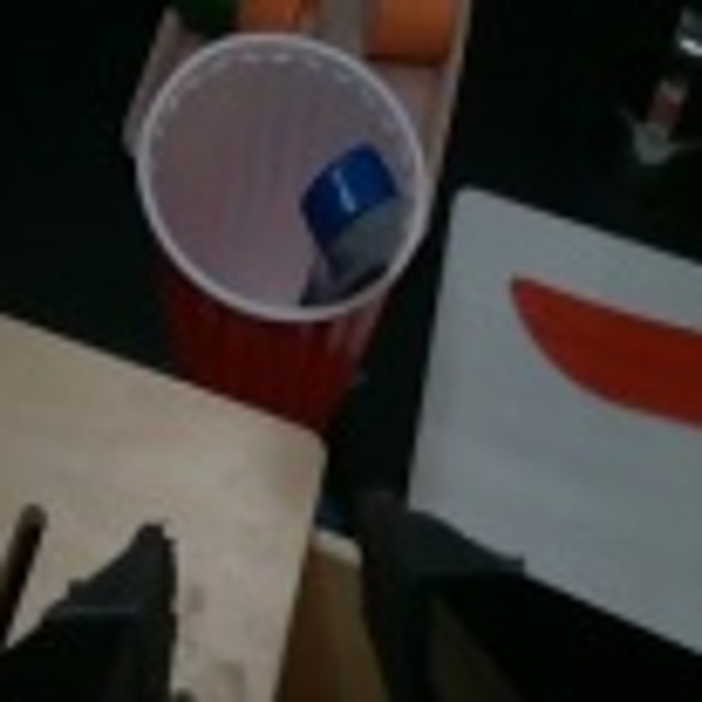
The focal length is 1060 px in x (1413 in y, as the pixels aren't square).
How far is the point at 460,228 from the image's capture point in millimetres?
542

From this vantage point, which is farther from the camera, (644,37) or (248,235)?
(644,37)

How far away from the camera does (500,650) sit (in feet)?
0.328

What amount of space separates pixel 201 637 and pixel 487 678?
19.6 centimetres

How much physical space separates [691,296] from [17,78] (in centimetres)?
35.3

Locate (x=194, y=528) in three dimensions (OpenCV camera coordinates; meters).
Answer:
(-0.045, 0.038, 0.300)

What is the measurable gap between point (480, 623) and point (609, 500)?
0.389 meters

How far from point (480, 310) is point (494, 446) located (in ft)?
0.194

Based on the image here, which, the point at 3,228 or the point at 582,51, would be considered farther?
the point at 582,51

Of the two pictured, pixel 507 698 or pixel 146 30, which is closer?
pixel 507 698

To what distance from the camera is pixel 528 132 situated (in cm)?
58.6

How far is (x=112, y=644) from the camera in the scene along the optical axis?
0.342 feet

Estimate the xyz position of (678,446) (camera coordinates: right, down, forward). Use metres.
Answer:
(0.147, 0.033, 0.500)

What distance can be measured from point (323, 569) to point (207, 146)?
14.2 cm

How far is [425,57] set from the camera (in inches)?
22.96

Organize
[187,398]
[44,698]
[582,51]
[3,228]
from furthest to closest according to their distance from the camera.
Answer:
[582,51], [3,228], [187,398], [44,698]

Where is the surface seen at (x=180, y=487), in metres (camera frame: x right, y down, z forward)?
(-0.050, 0.030, 0.306)

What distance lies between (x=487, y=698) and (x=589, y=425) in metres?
0.407

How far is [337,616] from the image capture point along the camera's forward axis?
336mm

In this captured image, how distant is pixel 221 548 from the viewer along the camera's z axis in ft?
0.980

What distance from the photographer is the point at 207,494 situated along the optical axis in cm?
30.6

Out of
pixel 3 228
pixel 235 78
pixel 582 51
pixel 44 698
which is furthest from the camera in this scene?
pixel 582 51

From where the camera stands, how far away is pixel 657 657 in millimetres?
97
